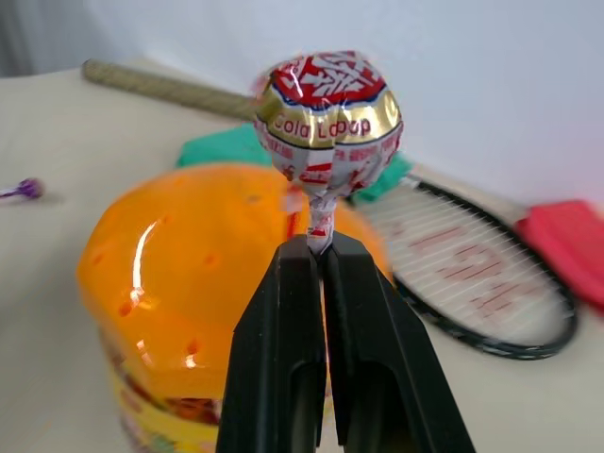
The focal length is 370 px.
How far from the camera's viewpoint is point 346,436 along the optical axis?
6.5cm

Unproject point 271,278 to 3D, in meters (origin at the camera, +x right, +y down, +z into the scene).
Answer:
(-0.005, 0.011, 0.076)

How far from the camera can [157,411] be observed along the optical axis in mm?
168

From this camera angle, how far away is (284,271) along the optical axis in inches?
3.07

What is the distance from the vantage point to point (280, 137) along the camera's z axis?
8.0 cm

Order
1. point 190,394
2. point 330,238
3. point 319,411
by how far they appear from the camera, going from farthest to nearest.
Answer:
1. point 190,394
2. point 330,238
3. point 319,411

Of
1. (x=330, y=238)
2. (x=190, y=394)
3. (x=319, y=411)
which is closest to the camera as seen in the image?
(x=319, y=411)

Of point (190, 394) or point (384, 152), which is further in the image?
point (190, 394)

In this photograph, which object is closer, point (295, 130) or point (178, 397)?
point (295, 130)

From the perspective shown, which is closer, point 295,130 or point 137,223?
point 295,130

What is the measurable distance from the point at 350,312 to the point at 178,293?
10.4cm

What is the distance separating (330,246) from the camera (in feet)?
0.292

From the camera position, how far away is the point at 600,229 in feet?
1.832

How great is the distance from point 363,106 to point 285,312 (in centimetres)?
4.6

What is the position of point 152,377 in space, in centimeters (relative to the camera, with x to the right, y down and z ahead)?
(-5.6, 6.0, 14.5)

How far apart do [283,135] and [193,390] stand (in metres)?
0.114

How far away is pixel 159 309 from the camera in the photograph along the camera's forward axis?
0.151 metres

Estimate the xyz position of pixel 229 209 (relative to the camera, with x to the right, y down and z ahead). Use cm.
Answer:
(-3.1, -0.7, 17.7)

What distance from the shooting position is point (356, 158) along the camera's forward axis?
0.079 meters

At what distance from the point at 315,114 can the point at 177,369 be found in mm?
114

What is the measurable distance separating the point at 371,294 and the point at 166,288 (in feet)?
0.355

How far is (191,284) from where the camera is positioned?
0.504 feet

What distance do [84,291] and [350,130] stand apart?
14.5 centimetres
